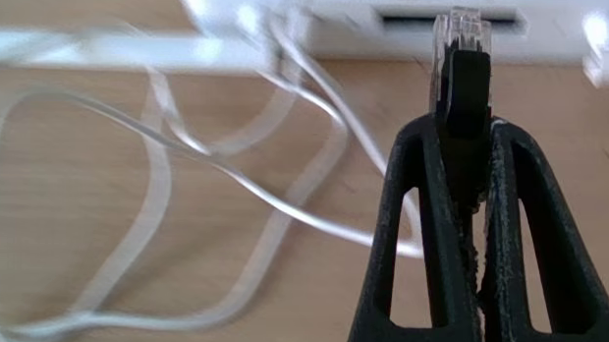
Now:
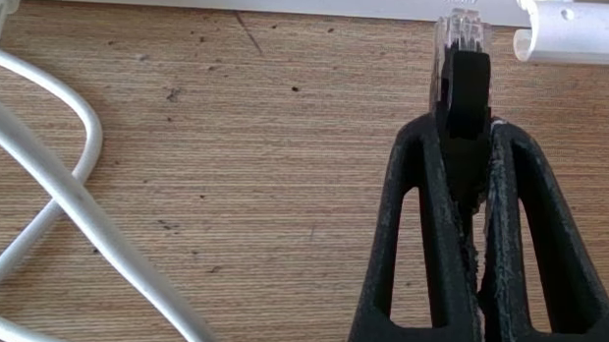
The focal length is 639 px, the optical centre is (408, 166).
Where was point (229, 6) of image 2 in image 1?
[407, 51]
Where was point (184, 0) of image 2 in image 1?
[381, 49]
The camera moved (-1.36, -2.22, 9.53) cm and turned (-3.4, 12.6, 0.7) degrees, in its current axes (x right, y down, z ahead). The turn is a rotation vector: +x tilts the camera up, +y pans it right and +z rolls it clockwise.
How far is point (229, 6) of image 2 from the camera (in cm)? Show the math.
Match in image 1: (407, 51)
Lens distortion: small
Without the rotation = (407, 51) rotated by (3.4, -12.6, -0.7) degrees = (261, 9)
Parallax in x = 261 − 229 = 32 px
Pixels from centre = 261 − 408 = -147 px
Depth = (focal length × move right − pixels from centre × move ahead) ÷ parallax = (639 × (-1.36) − (-147) × 9.53) ÷ 32 = (-869.04 − (-1400.91)) ÷ 32 = 531.87 ÷ 32 = 16.6 cm
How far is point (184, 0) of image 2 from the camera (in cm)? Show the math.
Match in image 1: (381, 49)
Lens distortion: small
Without the rotation = (381, 49) rotated by (3.4, -12.6, -0.7) degrees = (233, 6)
Parallax in x = 233 − 184 = 49 px
Pixels from centre = 233 − 408 = -175 px
Depth = (focal length × move right − pixels from centre × move ahead) ÷ parallax = (639 × (-1.36) − (-175) × 9.53) ÷ 49 = (-869.04 − (-1667.75)) ÷ 49 = 798.71 ÷ 49 = 16.3 cm
